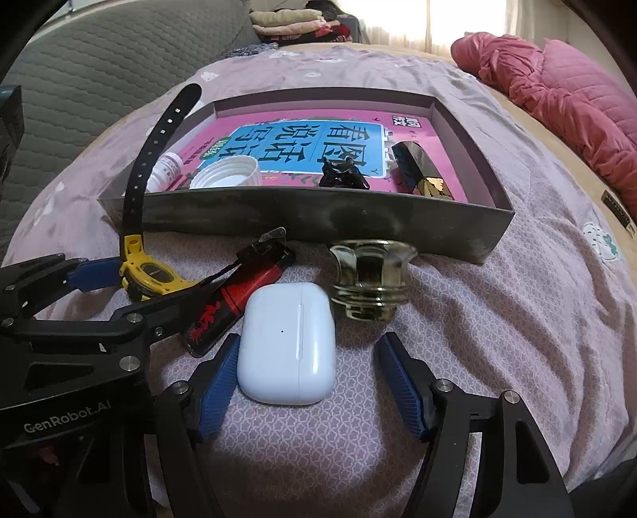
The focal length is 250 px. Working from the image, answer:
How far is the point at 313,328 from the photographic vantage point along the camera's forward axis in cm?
10.2

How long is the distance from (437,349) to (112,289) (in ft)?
0.679

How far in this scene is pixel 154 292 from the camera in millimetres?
111

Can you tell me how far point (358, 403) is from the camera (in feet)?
0.304

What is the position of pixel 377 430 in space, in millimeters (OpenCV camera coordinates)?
(26, 65, 83)

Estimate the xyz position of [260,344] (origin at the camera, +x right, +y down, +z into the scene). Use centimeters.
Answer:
(-2.3, 3.0, 9.9)

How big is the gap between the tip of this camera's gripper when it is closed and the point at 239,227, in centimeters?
7.9

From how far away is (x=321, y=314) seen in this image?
0.107m

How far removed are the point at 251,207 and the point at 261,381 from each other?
0.086 m

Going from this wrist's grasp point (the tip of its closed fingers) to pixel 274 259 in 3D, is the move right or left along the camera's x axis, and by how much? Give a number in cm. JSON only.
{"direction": "left", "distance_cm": 2.3}

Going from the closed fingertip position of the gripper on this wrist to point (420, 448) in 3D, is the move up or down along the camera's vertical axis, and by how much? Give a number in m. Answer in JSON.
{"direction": "down", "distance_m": 0.036}

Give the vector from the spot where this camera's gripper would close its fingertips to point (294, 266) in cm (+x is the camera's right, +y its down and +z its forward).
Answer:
(-1.3, -4.0, 0.7)

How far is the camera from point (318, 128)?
219mm

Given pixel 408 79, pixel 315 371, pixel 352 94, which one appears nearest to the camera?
pixel 315 371

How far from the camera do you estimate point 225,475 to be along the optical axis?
0.239 feet

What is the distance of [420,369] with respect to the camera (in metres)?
0.082

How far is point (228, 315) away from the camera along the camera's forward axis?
0.391 feet

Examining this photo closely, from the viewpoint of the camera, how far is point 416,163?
0.430 ft

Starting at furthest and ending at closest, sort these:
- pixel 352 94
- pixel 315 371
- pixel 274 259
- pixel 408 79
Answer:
1. pixel 408 79
2. pixel 352 94
3. pixel 274 259
4. pixel 315 371

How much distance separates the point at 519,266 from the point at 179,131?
35.6 centimetres

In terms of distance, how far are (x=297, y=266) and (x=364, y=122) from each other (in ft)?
0.627

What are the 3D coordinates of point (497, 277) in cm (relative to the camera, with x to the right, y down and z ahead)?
(10.5, 0.3, 11.2)

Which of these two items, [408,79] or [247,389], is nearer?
[247,389]

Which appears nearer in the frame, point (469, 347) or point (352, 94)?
point (469, 347)

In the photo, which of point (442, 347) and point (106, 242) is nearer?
point (442, 347)

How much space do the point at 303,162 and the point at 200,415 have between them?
0.178 meters
